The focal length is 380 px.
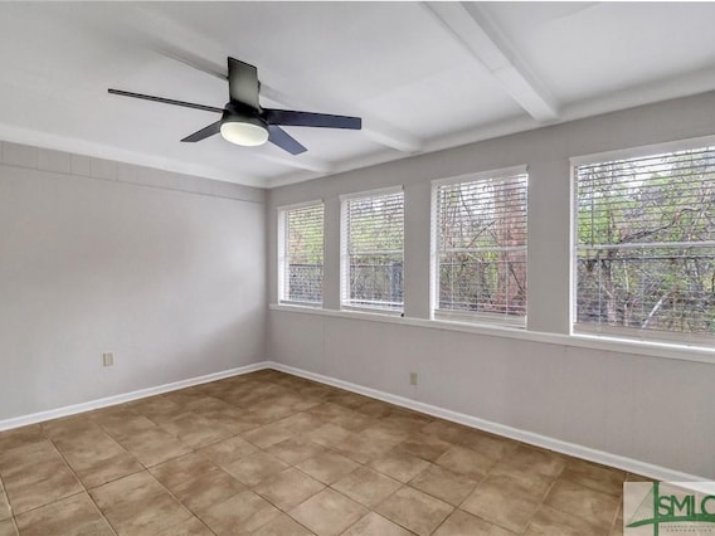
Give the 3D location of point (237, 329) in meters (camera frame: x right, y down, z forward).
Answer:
(-1.60, 0.81, 5.03)

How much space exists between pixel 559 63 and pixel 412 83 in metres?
0.88

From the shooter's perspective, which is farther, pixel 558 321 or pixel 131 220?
pixel 131 220

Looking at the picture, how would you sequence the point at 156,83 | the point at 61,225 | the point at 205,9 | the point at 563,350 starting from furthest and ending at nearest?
1. the point at 61,225
2. the point at 563,350
3. the point at 156,83
4. the point at 205,9

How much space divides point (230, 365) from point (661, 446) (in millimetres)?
4381

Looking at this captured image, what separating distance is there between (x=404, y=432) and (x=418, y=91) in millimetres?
2712

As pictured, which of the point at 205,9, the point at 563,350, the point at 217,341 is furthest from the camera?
the point at 217,341

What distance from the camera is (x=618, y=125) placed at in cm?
273

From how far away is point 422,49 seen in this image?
7.02 feet

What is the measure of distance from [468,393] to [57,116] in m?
4.18

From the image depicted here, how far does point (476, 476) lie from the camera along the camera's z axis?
2.60 meters

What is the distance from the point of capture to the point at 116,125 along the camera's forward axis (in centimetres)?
323

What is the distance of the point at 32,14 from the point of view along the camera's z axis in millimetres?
1793

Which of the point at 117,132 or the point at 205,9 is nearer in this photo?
the point at 205,9

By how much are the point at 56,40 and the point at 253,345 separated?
396 cm

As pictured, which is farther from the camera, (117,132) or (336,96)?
(117,132)

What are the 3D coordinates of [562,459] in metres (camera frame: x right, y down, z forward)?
(1.49, 1.40, 2.81)

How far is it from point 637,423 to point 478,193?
2089 millimetres

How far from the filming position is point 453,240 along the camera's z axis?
3611 mm

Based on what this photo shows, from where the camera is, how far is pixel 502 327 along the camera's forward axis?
3.26 m

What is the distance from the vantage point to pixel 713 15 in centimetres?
186

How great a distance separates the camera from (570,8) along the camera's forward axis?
1805mm

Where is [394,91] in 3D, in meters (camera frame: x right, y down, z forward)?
(0.26, -1.23, 2.65)
